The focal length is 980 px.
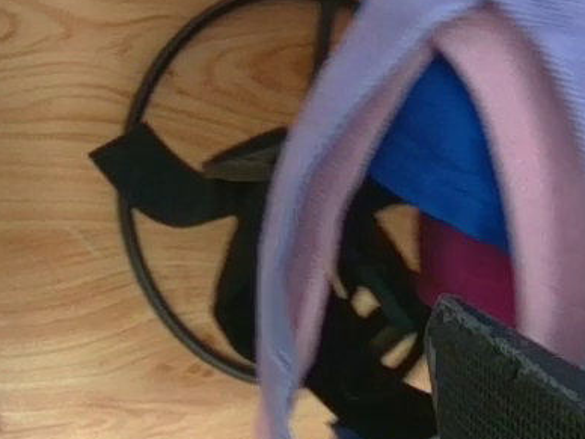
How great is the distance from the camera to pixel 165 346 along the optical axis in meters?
0.332

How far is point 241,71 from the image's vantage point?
345mm

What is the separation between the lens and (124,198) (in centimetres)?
32.0

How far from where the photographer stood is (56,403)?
31.1 centimetres

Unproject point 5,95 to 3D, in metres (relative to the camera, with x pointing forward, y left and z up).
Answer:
(0.299, 0.091, 0.039)

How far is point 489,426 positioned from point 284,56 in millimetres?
243

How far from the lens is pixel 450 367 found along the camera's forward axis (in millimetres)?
142

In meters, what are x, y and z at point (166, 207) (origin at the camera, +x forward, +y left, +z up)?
(0.323, 0.043, 0.004)

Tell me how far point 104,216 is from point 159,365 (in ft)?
0.179

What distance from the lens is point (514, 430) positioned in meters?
0.120

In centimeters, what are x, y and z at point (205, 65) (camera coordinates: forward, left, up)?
(33.7, 3.1, 5.3)

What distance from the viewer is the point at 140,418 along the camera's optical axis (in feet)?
1.075

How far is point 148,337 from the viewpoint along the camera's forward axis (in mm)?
328

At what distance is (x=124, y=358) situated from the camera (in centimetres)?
32.4
